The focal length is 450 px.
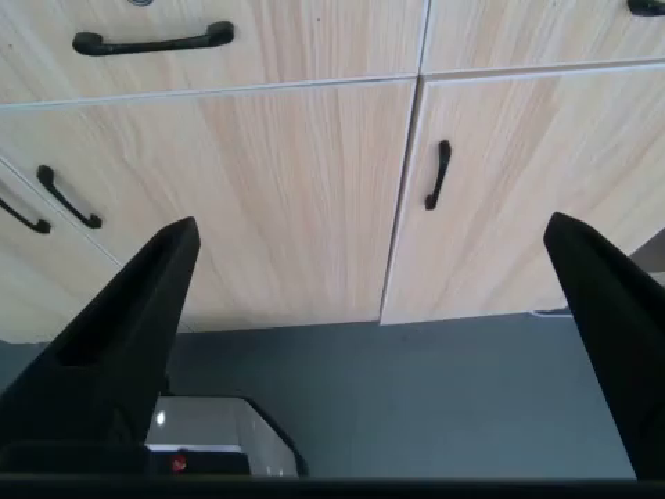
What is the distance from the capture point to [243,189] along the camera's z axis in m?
0.60

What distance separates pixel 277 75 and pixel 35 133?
0.881 feet

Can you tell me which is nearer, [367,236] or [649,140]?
[649,140]

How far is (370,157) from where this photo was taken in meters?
0.56

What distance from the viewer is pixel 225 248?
2.508 feet

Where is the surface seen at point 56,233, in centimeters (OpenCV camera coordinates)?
(-41.2, -2.4, 68.4)

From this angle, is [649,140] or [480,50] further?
[649,140]

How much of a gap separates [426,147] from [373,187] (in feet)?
0.33

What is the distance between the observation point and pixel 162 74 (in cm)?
41.9

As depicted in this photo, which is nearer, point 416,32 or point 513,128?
point 416,32

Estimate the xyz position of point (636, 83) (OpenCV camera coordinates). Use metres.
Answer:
(0.324, -0.177, 0.475)

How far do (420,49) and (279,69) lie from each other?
5.21 inches

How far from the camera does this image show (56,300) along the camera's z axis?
3.067 feet

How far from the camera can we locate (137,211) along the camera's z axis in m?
0.64

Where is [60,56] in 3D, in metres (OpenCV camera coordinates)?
(-0.235, -0.167, 0.395)

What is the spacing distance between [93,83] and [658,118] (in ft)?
2.04

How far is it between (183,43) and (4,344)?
110.3cm

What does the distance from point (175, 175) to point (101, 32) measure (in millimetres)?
210

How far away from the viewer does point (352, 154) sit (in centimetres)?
55.2

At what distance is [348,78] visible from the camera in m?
0.44

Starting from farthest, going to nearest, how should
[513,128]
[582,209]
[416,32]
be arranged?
[582,209] > [513,128] > [416,32]

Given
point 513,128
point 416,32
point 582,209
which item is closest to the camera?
point 416,32

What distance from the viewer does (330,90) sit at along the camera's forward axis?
0.45 metres
